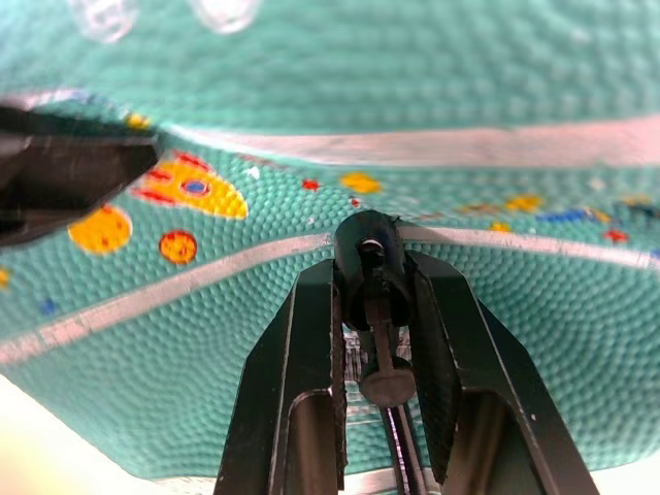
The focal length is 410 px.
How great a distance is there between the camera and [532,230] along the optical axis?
9.3 cm

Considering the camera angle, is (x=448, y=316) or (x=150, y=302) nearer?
(x=448, y=316)

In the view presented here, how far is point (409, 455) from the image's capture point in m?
0.096

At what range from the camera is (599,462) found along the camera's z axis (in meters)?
0.090

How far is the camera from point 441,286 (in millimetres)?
78

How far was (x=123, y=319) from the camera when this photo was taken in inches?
3.85

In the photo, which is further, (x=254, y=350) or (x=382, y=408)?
(x=382, y=408)

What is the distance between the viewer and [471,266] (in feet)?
0.314

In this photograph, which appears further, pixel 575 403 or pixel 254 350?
pixel 575 403

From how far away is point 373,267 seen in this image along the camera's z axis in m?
0.085

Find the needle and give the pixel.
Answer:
[371,270]

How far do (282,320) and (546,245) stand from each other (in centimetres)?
6.4

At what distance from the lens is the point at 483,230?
0.092 meters

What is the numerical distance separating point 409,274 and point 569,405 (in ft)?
0.161

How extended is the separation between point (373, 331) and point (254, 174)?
4.3cm

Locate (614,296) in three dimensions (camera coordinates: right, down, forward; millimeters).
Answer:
(65, 12, 92)

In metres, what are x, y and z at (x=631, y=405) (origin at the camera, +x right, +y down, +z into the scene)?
(0.067, 0.036, 0.089)

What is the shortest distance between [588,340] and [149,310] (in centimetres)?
10.4
